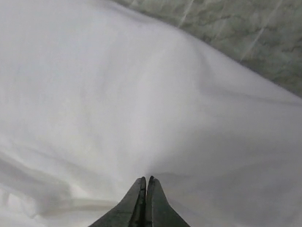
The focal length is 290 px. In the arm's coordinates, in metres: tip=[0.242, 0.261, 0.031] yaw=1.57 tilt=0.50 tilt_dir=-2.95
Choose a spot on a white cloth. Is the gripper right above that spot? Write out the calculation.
White cloth: pixel (101, 85)
Spot straight below the gripper: (150, 177)
Error right in the picture ≈ -0.025 m
Error up in the picture ≈ 0.049 m
Picture right, in the arm's axes = (cos(yaw), sin(yaw)) = (cos(1.57), sin(1.57)) = (0.001, 1.000)
Picture up, in the arm's axes = (-sin(yaw), cos(yaw)) = (-1.000, 0.001)
Move = error right · picture right + error up · picture up = -0.025 · (0.001, 1.000) + 0.049 · (-1.000, 0.001) = (-0.049, -0.025) m
New position = tip + move = (0.242, 0.261) + (-0.049, -0.025) = (0.193, 0.236) m
Distance to move = √((-0.049)² + (-0.025)²) = 0.055 m
Lined up (within 0.02 m)? 0.055 ≥ 0.02, so no
